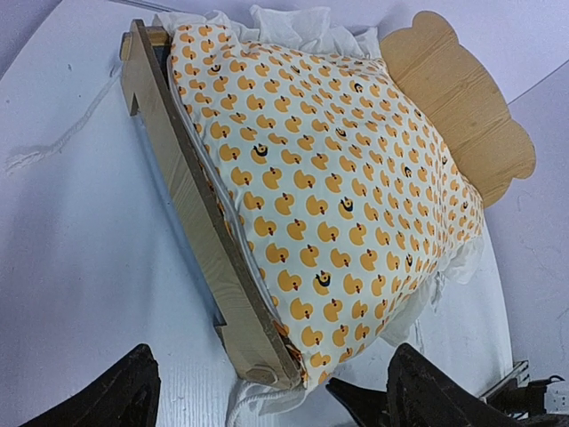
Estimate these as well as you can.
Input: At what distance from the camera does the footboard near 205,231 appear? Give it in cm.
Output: ~22.6 cm.
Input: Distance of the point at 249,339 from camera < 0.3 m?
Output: Yes.
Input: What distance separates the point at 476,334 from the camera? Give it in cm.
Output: ~51.1 cm.
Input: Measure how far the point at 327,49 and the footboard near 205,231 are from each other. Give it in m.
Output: ~0.346 m.
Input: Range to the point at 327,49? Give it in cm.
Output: ~41.4 cm.
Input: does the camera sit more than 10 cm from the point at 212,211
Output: Yes.
